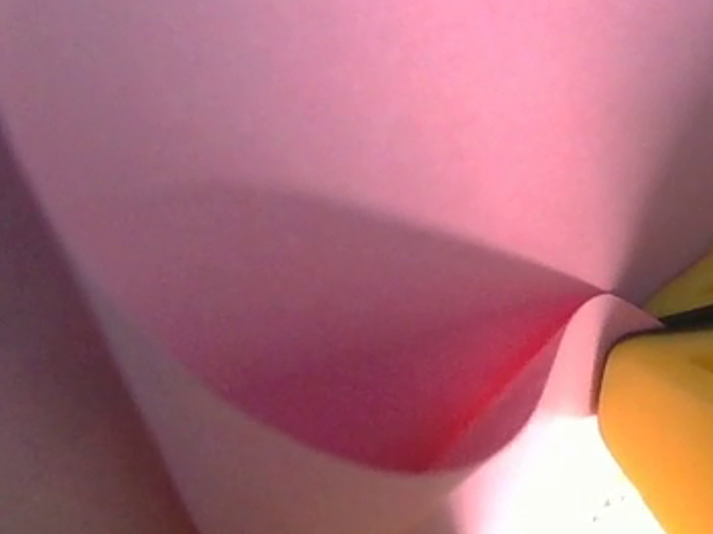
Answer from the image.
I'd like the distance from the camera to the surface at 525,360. approx. 82 millimetres
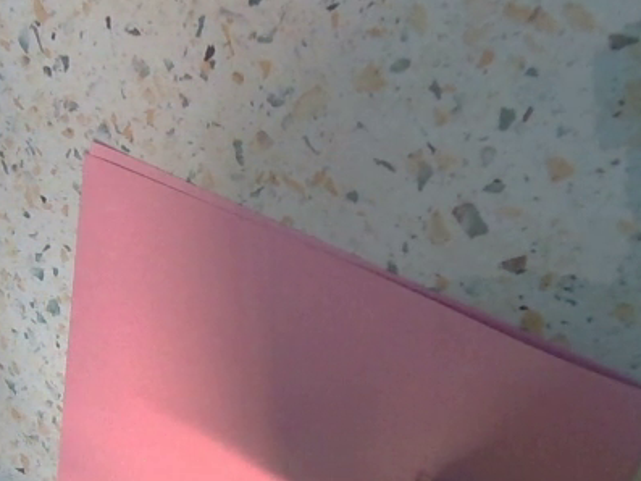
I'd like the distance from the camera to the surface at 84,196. approx. 112 millimetres
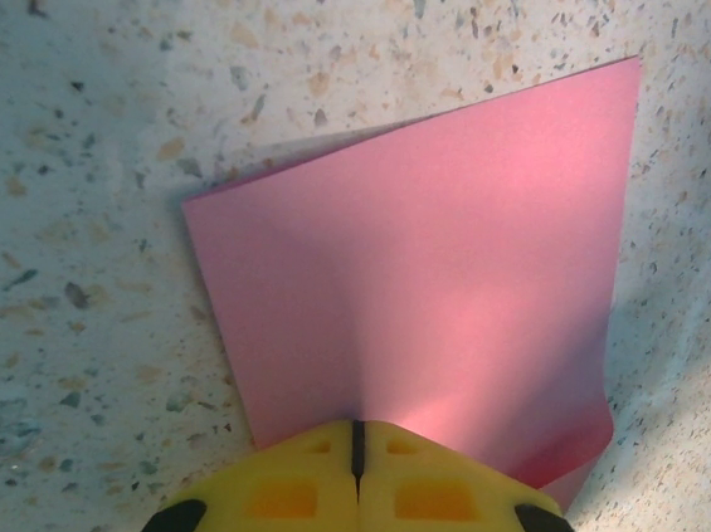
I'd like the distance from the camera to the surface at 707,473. approx. 225 millimetres
